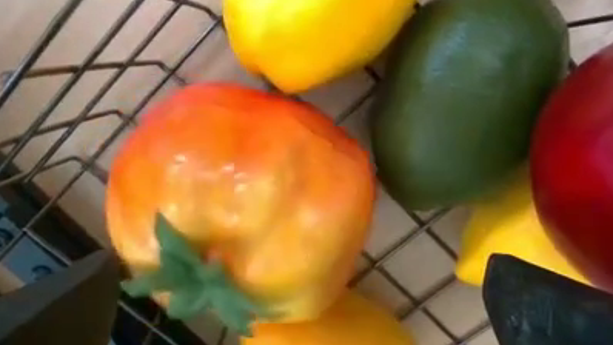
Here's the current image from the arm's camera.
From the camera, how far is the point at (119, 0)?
6.7 inches

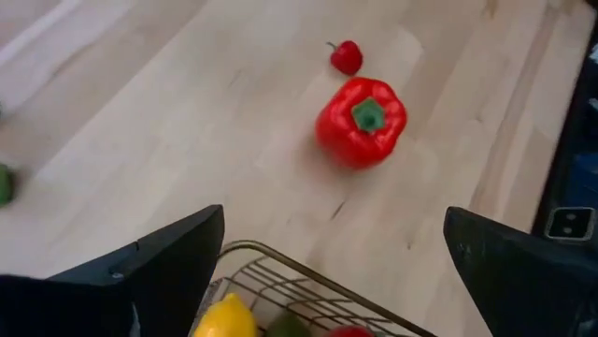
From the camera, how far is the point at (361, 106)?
10.0 inches

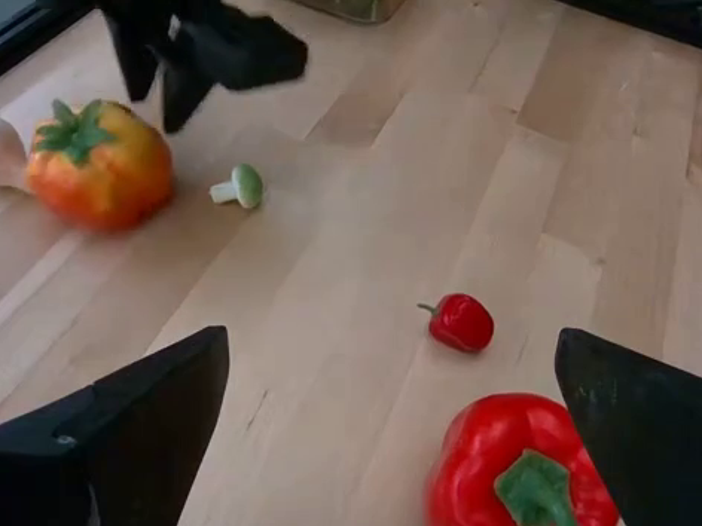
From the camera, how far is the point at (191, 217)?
12.7 inches

